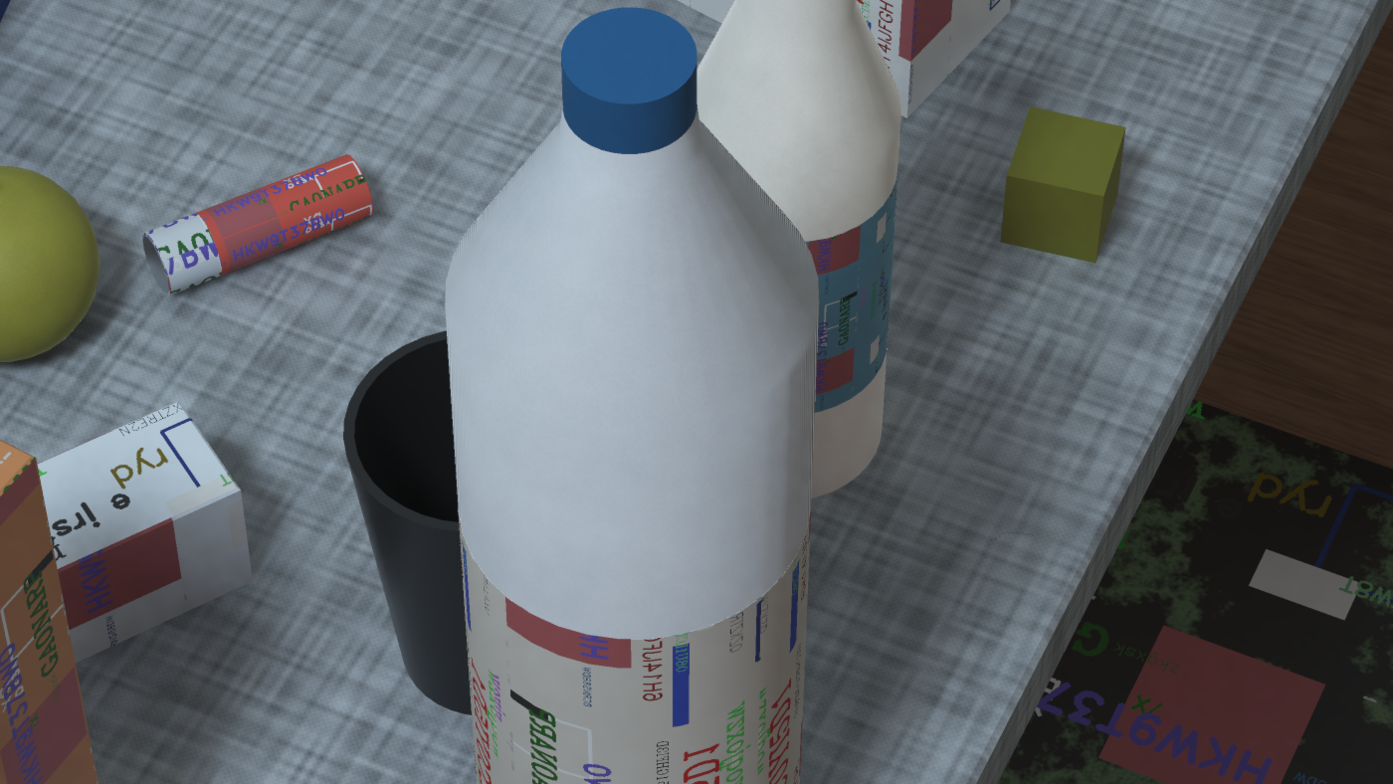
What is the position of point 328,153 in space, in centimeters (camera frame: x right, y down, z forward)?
(-11.8, -7.6, 130.0)

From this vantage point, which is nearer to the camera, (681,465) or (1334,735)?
(681,465)

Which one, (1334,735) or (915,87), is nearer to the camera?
(915,87)

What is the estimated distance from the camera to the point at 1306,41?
1335 millimetres

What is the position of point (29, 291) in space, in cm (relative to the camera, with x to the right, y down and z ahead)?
(-19.9, -3.0, 120.6)

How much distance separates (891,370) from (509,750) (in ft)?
0.81

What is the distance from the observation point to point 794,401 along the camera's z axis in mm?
949

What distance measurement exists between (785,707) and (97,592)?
22.2cm

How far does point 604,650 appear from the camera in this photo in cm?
98.8

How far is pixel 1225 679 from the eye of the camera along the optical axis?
206.4 centimetres

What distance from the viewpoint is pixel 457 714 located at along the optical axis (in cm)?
115.8

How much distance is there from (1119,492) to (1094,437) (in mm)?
22

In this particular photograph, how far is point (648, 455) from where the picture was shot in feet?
3.05

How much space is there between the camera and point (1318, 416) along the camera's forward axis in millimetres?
2149

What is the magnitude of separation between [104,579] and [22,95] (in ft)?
0.75

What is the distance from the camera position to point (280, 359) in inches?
48.98

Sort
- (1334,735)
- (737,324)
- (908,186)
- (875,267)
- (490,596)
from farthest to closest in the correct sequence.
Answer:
(1334,735)
(908,186)
(875,267)
(490,596)
(737,324)
